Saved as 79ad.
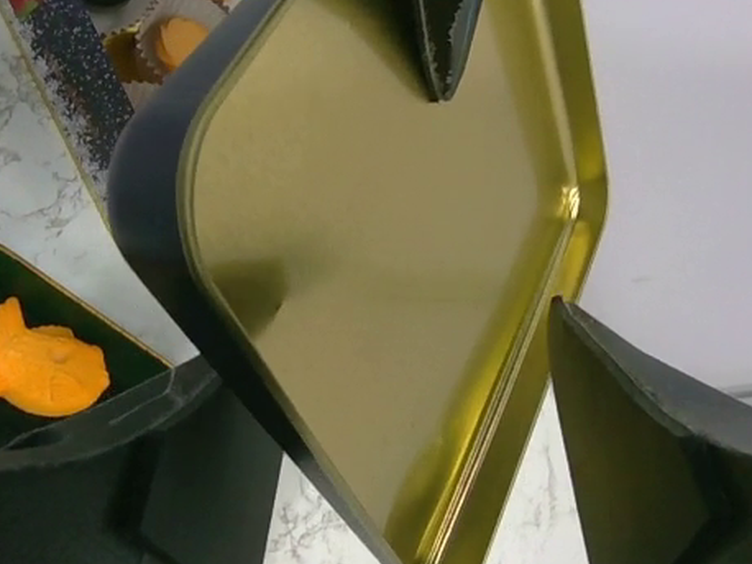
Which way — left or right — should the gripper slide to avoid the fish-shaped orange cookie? Right
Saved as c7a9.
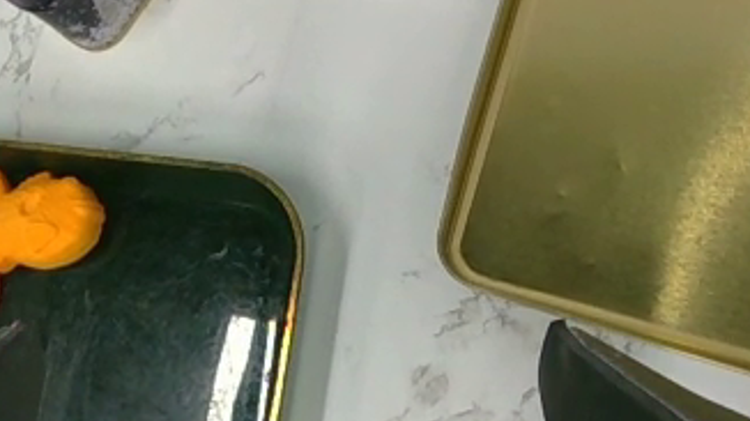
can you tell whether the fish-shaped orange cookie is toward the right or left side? Left
